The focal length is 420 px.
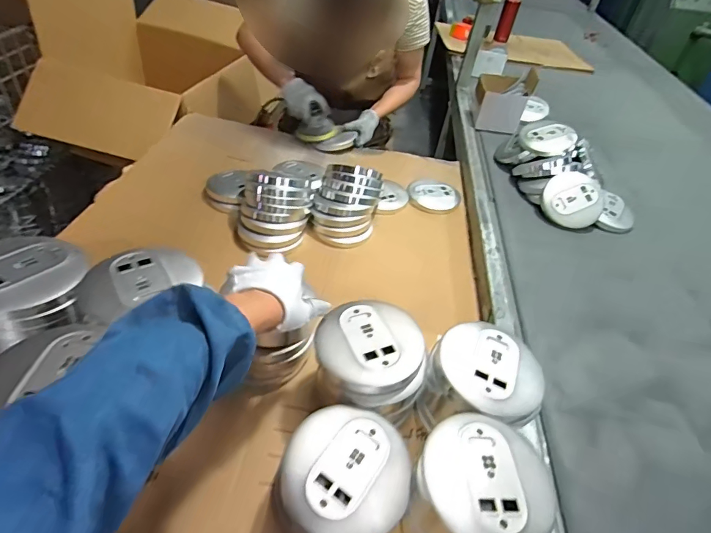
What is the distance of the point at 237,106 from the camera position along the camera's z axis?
1.34m

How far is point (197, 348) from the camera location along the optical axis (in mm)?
327

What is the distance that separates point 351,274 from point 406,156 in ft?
1.53

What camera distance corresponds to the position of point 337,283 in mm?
783

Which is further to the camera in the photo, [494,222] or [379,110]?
[379,110]

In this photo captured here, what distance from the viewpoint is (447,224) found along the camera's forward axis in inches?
36.65

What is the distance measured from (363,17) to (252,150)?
1.415 feet

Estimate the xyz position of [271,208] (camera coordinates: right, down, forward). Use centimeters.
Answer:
(-16.2, -11.3, 81.7)

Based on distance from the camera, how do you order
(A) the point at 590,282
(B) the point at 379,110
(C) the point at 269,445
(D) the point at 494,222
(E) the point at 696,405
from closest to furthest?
(C) the point at 269,445 < (E) the point at 696,405 < (A) the point at 590,282 < (D) the point at 494,222 < (B) the point at 379,110

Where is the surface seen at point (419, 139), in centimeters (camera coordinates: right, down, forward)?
(36.9, -73.3, 242.0)

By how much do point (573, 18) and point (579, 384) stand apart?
2.19 meters

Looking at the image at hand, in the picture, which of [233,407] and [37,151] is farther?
[37,151]

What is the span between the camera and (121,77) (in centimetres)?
140.0

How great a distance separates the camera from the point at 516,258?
0.81 meters

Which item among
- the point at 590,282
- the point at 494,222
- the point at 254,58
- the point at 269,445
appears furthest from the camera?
the point at 254,58

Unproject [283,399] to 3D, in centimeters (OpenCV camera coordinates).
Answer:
(-9.5, 17.6, 55.7)

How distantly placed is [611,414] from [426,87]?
7.888ft

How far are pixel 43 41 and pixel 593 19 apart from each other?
7.374ft

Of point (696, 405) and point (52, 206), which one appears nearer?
point (696, 405)

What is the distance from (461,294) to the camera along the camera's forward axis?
77.9cm

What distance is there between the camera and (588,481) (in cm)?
52.0

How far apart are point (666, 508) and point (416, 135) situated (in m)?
2.18

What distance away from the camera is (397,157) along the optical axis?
1.12 meters
